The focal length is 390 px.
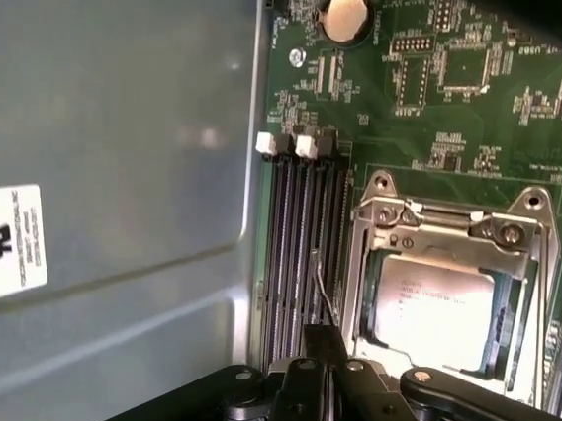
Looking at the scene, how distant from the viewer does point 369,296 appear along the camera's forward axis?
16.5 centimetres

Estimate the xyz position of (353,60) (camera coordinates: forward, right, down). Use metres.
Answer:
(0.165, 0.031, -0.063)

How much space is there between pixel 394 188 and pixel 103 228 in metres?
0.110

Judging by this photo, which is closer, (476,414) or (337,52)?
(476,414)

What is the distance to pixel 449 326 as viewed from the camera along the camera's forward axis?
0.146m

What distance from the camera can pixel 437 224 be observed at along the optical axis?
0.146 meters

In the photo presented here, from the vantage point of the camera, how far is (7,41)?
100 mm

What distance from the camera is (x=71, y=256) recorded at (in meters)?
0.123

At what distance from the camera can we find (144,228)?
14.5 cm

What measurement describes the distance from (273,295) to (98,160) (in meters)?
0.108

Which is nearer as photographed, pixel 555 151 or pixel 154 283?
pixel 555 151

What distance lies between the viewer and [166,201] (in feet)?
0.499

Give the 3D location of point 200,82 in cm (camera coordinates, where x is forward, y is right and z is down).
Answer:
(15.8, -3.2, -5.1)

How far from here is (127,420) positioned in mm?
86

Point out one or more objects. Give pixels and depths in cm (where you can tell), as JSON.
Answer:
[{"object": "silver box", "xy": [125, 125], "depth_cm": 13.2}, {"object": "white label", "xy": [10, 237], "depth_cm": 10.8}, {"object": "thin wire lever", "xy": [321, 284]}, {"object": "green board", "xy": [450, 125], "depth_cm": 14.7}]

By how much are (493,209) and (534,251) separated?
2.0 cm

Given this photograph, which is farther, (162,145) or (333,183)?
(333,183)

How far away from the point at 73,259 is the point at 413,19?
0.149 meters
